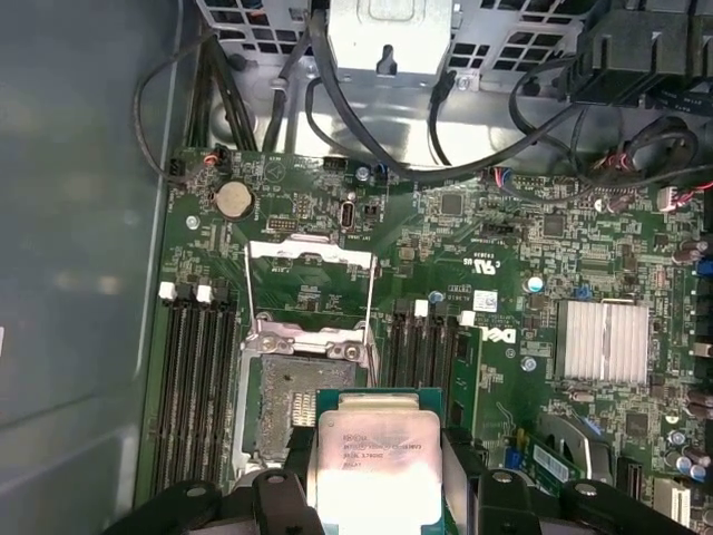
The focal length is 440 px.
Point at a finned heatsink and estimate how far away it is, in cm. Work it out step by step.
Position in the image: (607, 340)
Edges: (558, 340), (647, 344)
Size in the image = √((647 − 558)² + (344 − 340)²) = 89 px
Physical size ≈ 4.7 cm
Depth = focal length × physical size / size in the image = 440 × 4.7 / 89 = 23.2 cm
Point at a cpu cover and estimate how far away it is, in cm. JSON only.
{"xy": [348, 258], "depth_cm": 24.9}
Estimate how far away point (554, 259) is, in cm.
24.7
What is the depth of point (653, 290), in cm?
24.5
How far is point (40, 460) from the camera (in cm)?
17.2
